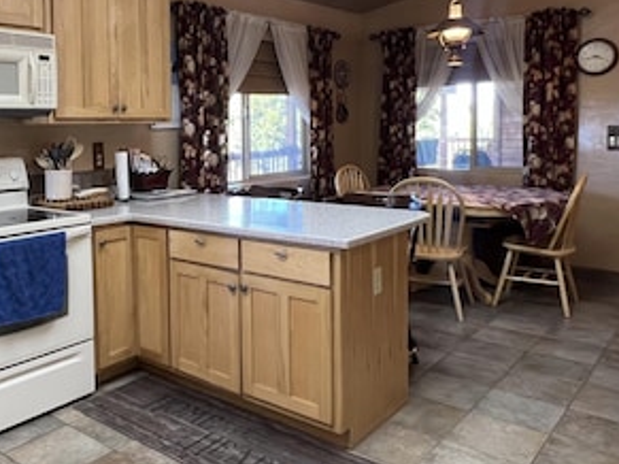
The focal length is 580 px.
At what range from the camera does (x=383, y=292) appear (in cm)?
262

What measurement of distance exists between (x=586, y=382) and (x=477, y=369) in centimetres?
48

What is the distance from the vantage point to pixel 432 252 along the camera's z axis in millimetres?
3982

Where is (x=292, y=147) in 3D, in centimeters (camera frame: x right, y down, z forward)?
(-18, -76, 517)

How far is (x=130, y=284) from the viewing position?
9.32 feet

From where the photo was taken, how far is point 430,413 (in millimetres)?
2860

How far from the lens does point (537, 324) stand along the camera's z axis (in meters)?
4.14

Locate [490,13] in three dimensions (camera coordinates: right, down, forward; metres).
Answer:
(1.52, -1.94, 5.35)

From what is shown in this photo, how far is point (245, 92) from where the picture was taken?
455 cm

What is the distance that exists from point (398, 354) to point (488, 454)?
49 centimetres

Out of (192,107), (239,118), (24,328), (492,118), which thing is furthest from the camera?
(492,118)

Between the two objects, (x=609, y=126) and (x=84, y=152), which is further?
(x=609, y=126)

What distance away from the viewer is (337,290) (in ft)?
7.45

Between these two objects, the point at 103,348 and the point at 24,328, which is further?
the point at 103,348

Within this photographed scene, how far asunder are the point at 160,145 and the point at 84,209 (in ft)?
3.48

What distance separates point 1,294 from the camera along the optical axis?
84.5 inches

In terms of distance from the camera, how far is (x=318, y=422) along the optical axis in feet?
8.02

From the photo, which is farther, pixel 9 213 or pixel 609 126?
pixel 609 126

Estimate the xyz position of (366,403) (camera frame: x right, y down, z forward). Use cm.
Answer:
(20, 68, 258)

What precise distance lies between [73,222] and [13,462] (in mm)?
978

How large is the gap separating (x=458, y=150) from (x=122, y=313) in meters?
3.80

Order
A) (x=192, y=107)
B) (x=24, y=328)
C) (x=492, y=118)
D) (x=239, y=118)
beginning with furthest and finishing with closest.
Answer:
1. (x=492, y=118)
2. (x=239, y=118)
3. (x=192, y=107)
4. (x=24, y=328)

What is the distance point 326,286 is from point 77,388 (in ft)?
4.20
